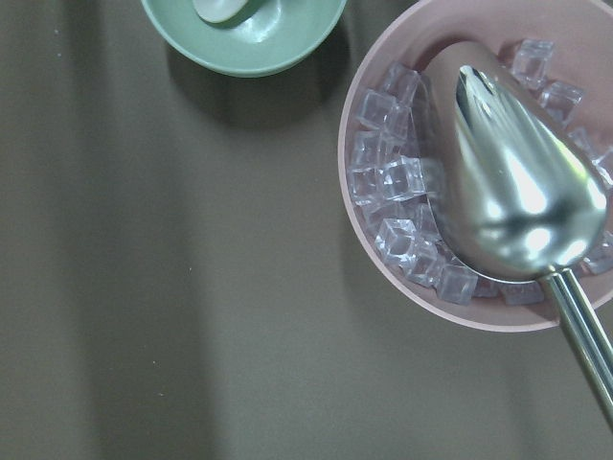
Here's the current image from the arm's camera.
How long would a straight line from the spot at pixel (156, 129) to the spot at pixel (277, 221) be?
(A) 2.9 inches
(B) 1.9 inches
(C) 4.4 inches
C
Estimate the distance between the camera and the spot at pixel (406, 299).
(A) 13.4 inches
(B) 4.4 inches
(C) 2.5 inches
(D) 7.7 inches
A
Kindly provide the distance between the spot at pixel (464, 271) and the spot at pixel (245, 323).
(A) 6.4 inches
(B) 3.5 inches
A
Report the depth value at the spot at pixel (205, 256).
(A) 43.9 inches
(B) 7.2 inches
(C) 13.1 inches
(D) 24.0 inches
C
I need the actual distance from the spot at pixel (205, 256) to the spot at pixel (592, 63), not the on-screen one.
(A) 18.9 inches
(B) 7.0 inches
(C) 11.5 inches
(D) 4.3 inches
C
depth of the spot at pixel (156, 129)
(A) 5.9 inches
(B) 13.0 inches
(C) 1.2 inches
(D) 2.7 inches
B
